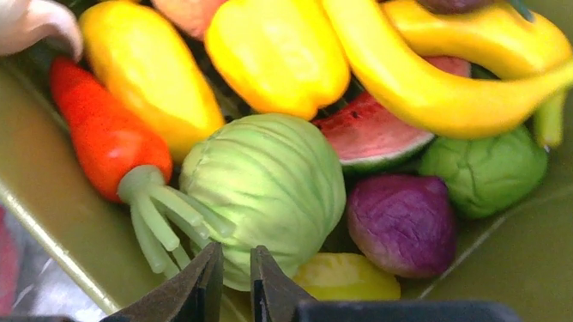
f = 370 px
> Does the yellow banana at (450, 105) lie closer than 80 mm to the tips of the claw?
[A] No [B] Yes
[A] No
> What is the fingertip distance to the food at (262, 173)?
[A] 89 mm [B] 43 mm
[B] 43 mm
